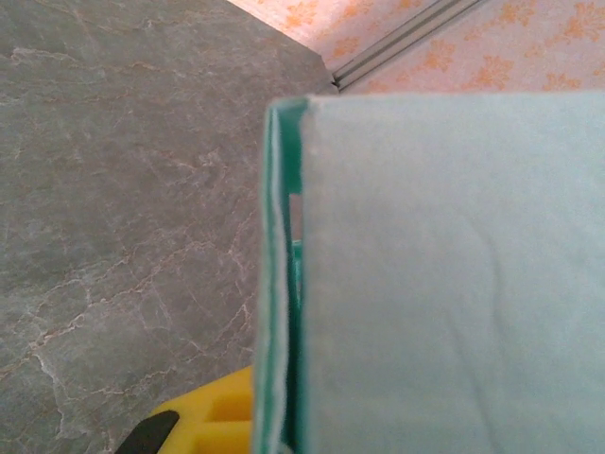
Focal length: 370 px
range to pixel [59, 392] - 0.173 m
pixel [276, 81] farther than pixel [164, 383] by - 0.246 m
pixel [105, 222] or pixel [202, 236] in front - pixel [105, 222]
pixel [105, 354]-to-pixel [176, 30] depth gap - 0.144 m
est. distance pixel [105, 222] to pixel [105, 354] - 0.076 m
